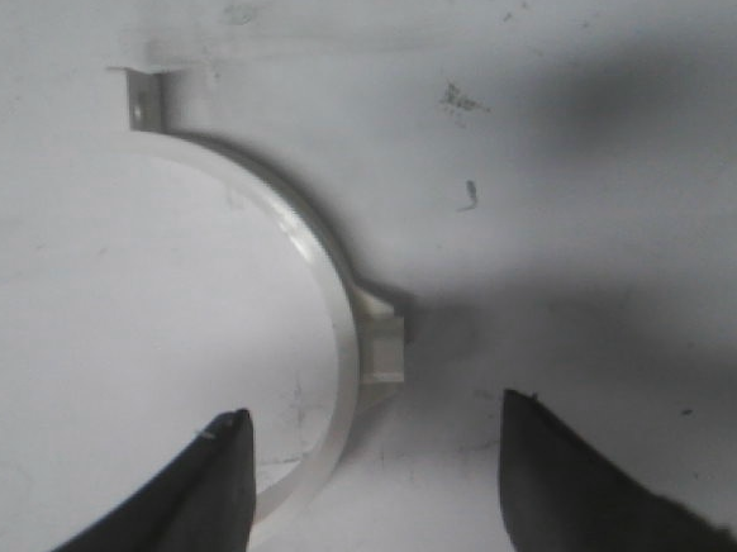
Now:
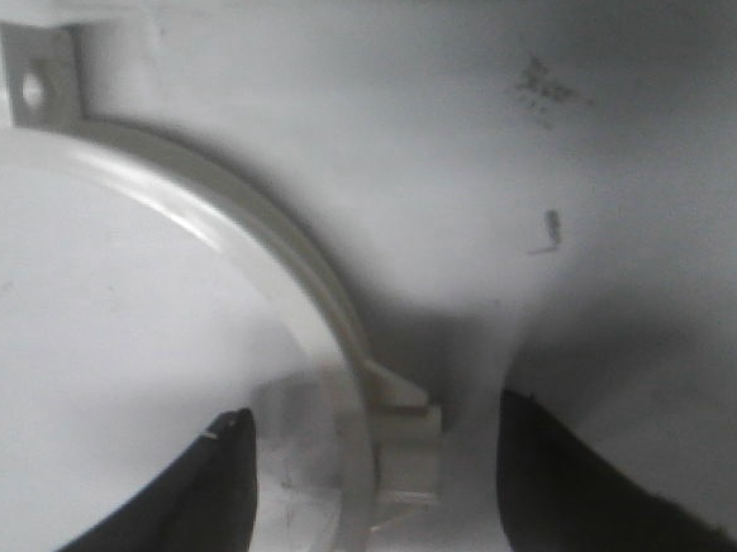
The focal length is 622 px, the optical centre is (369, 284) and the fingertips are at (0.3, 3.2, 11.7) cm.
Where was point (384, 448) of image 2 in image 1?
[366, 343]
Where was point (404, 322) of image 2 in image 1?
[379, 263]
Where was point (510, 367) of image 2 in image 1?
[453, 293]
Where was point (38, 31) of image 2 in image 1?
[143, 74]
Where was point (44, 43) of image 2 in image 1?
[146, 82]
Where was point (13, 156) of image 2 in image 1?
[127, 148]
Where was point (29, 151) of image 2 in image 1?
[138, 145]
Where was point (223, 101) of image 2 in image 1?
[255, 118]
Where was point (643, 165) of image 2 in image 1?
[527, 150]
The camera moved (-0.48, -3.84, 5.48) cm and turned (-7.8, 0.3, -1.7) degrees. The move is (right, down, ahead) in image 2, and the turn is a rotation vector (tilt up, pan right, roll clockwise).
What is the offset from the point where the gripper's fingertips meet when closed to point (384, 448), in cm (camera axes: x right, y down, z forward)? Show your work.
Same point in image 1: (366, 343)
Lens distortion: small
With the camera's turn undone = (366, 343) rotated by (7.8, -0.3, 1.7) degrees = (362, 258)
Disparity in y = 258 - 448 = -190 px
Pixels from centre = 258 - 284 = -26 px
Depth = (focal length · move down - pixels from centre · move ahead) / disparity = (622 · (-3.84) - (-26) · 5.48) / (-190) = (-2388.48 - (-142.48)) / (-190) = -2246 / (-190) = 11.8 cm
Right of the camera = (x - centre x) · depth / focal length = (384 - 369) · 11.8 / 622 = 0.3 cm
Down from the camera = (y - centre y) · depth / focal length = (448 - 284) · 11.8 / 622 = 3.1 cm
Offset = (right, down, depth) - fingertips = (0.3, 3.1, 11.8) - (0.3, 3.2, 11.7) = (0.0, -0.1, 0.1) cm
Between the fingers? yes
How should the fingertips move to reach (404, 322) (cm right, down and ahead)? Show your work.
Same point in image 1: (379, 263)
Lens distortion: small
With the camera's turn undone = (379, 263) rotated by (7.8, -0.3, 1.7) degrees = (378, 178)
Disparity in y = 178 - 322 = -144 px
Pixels from centre = 178 - 284 = -106 px
Depth = (focal length · move down - pixels from centre · move ahead) / disparity = (622 · (-3.84) - (-106) · 5.48) / (-144) = (-2388.48 - (-580.88)) / (-144) = -1807.6 / (-144) = 12.6 cm
Right of the camera = (x - centre x) · depth / focal length = (404 - 369) · 12.6 / 622 = 0.7 cm
Down from the camera = (y - centre y) · depth / focal length = (322 - 284) · 12.6 / 622 = 0.8 cm
Offset = (right, down, depth) - fingertips = (0.7, 0.8, 12.6) - (0.3, 3.2, 11.7) = (0.4, -2.4, 0.9) cm
Between the fingers? no
